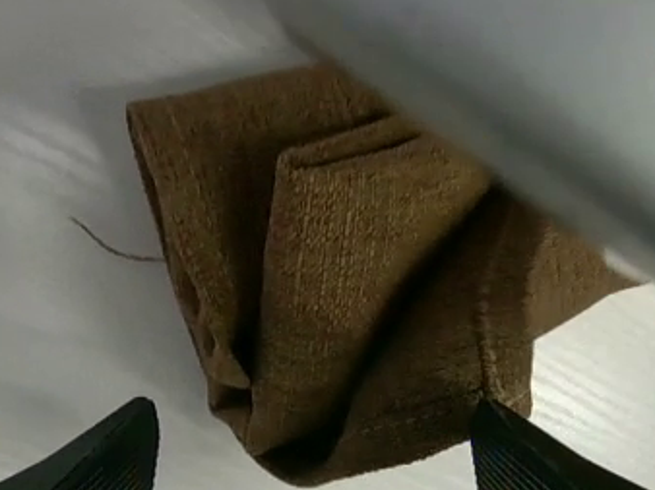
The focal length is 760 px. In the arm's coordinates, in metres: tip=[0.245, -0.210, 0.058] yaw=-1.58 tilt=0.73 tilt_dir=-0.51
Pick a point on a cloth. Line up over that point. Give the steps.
Cloth: at (369, 291)
Spot straight below the gripper: (299, 411)
Error right in the picture: about 0.013 m
Error up in the picture: about 0.026 m
Picture right, in the arm's axes = (cos(yaw), sin(yaw)) = (cos(-1.58), sin(-1.58)) = (-0.009, -1.000)
Picture up, in the arm's axes = (-sin(yaw), cos(yaw)) = (1.000, -0.009)
Move = error right * picture right + error up * picture up = 0.013 * (-0.009, -1.000) + 0.026 * (1.000, -0.009) = (0.026, -0.013) m
New position = tip + move = (0.245, -0.210) + (0.026, -0.013) = (0.271, -0.223) m
Length of the move = sqrt(0.026^2 + (-0.013)^2) = 0.029 m
Lined up before moving (within 0.02 m)? 0.029 >= 0.02, so no
